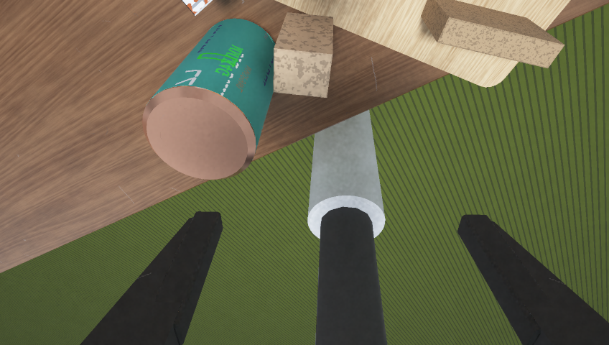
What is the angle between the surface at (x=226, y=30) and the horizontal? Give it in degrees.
~90 degrees.

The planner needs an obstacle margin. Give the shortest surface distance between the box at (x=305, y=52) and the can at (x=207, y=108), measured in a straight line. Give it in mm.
~6 millimetres.

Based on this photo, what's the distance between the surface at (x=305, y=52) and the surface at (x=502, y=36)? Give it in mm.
~121 millimetres.

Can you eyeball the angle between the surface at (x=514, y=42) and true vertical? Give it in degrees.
~90 degrees.

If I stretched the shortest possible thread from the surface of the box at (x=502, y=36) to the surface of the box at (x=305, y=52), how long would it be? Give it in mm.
~65 millimetres.

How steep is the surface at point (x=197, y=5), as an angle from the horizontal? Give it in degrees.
~1 degree.

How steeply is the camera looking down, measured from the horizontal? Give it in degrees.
~48 degrees.

